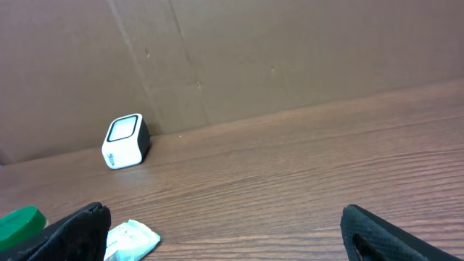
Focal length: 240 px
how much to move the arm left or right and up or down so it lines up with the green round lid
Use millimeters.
Left by 276mm; down by 172mm.
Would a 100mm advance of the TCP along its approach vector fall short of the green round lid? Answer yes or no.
Yes.
